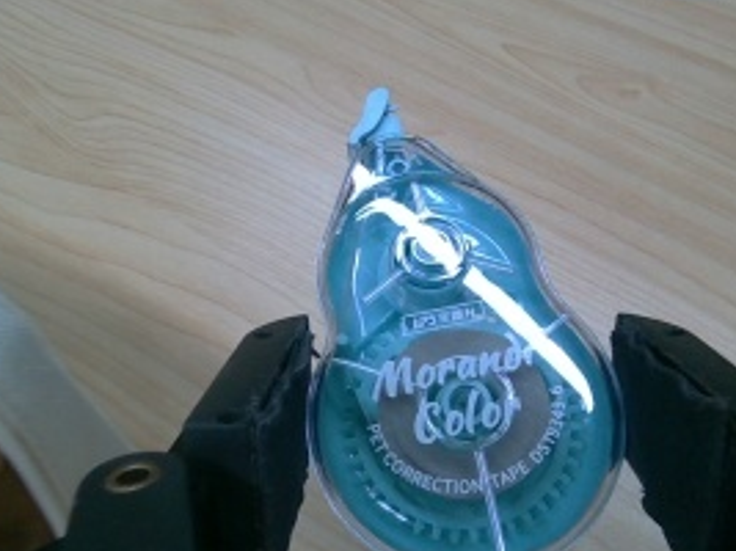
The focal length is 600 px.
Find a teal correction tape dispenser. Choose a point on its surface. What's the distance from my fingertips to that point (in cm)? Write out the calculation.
Where the fingertips would meet: at (457, 348), depth ≈ 11.2 cm
Teal correction tape dispenser: at (464, 417), depth ≈ 8.0 cm
Ahead = object depth − fingertip depth = 8.0 − 11.2 = -3.2 cm
Right of the fingertips ≈ -0.2 cm
Down from the fingertips ≈ 0.7 cm
Straight-line distance = √(ahead² + right² + down²) = √((-3.2)² + (-0.2)² + 0.7²) = 3.3 cm
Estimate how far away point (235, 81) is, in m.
0.274
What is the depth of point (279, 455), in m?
0.075
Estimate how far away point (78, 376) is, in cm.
20.9
